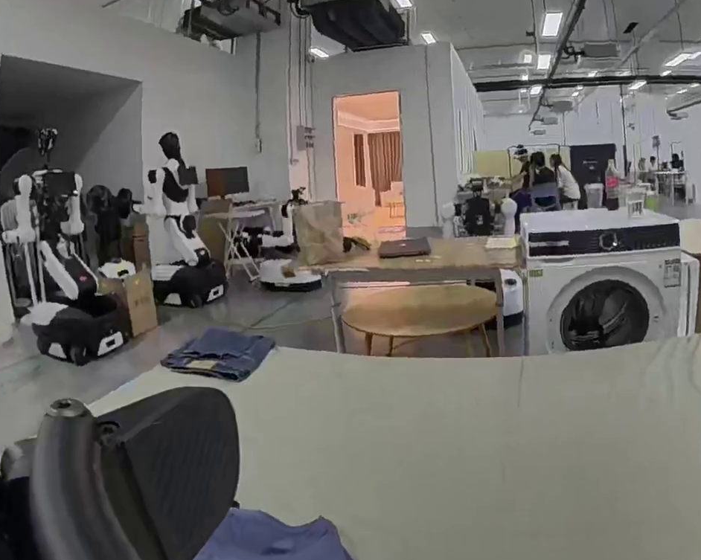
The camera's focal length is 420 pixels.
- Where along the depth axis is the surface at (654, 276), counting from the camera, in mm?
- approx. 1233mm
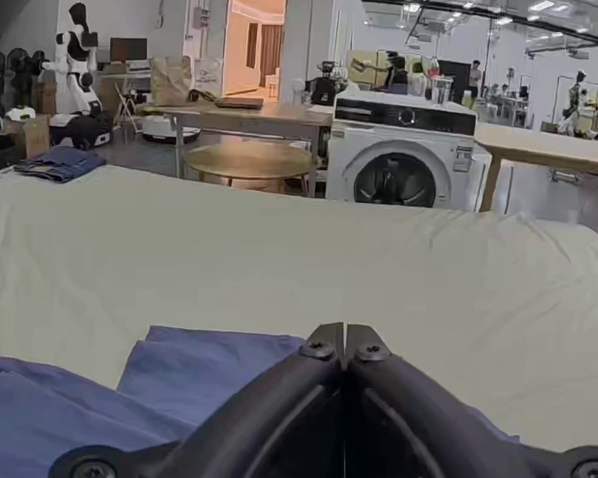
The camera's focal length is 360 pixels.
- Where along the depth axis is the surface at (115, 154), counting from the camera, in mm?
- approx. 3314mm
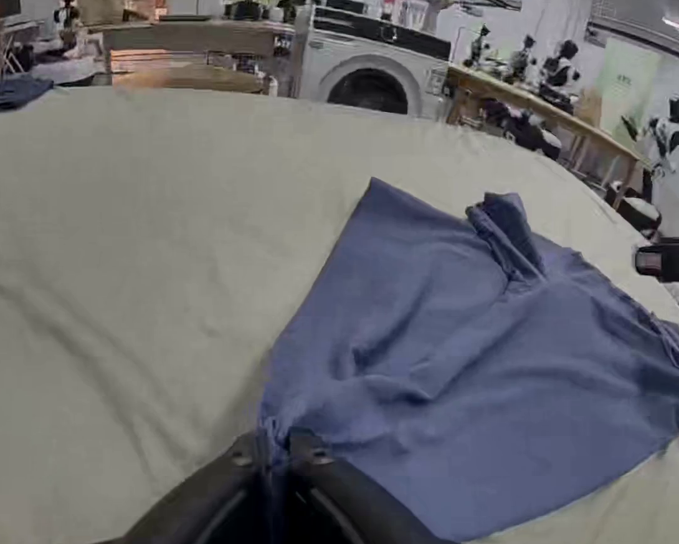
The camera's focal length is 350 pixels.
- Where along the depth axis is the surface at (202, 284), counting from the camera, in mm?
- approx. 272mm
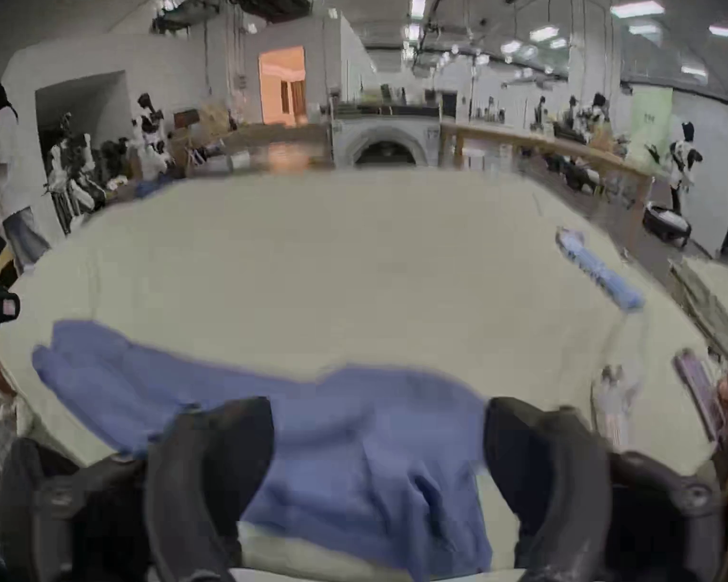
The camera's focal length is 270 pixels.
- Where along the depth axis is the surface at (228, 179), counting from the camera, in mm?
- approx. 1028mm
